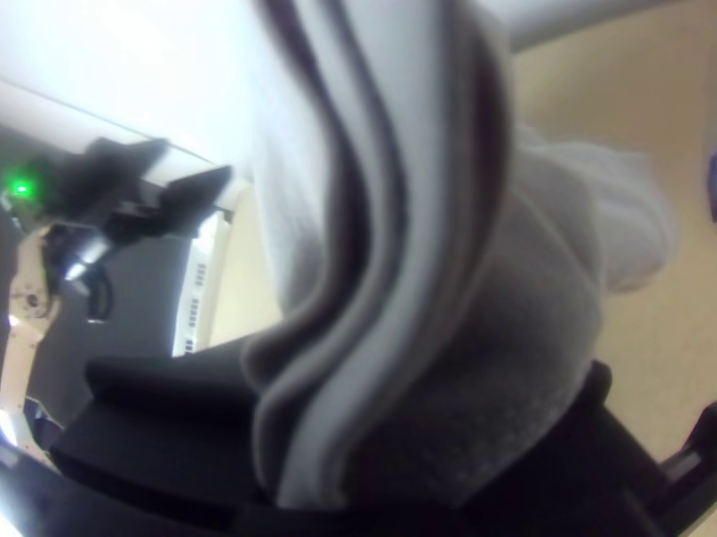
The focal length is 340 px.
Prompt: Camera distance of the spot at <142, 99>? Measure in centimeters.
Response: Approx. 75.1 cm.

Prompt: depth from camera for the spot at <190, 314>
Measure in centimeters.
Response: Approx. 103.7 cm.

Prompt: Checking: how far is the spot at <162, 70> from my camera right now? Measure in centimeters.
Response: Approx. 62.0 cm.

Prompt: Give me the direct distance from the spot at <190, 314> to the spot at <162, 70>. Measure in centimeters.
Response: Approx. 75.9 cm.

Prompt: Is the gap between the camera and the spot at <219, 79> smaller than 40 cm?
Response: No.

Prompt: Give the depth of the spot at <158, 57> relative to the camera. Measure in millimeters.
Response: Approx. 569 mm.

